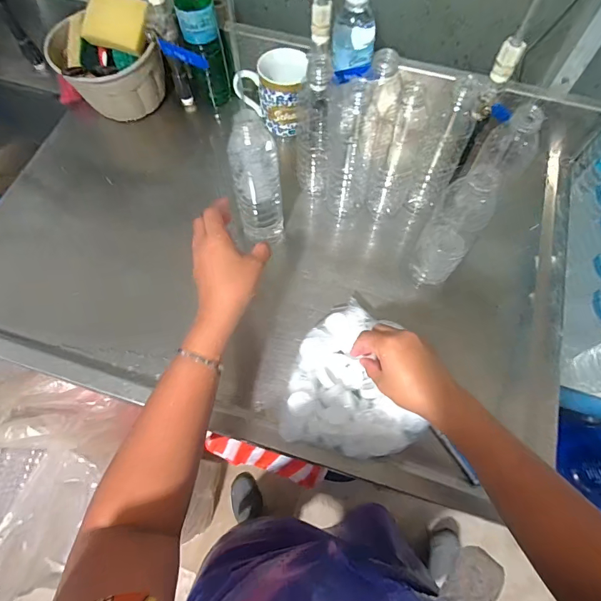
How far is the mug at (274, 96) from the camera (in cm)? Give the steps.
Endpoints: (281, 47), (281, 137)
True span ≈ 15.1 cm
Span in pixels = 137 − 47 = 90 px
Focal length ≈ 380 px
Distance = focal length × true span / span in pixels = 380 × 15.1 / 90 = 63.8 cm
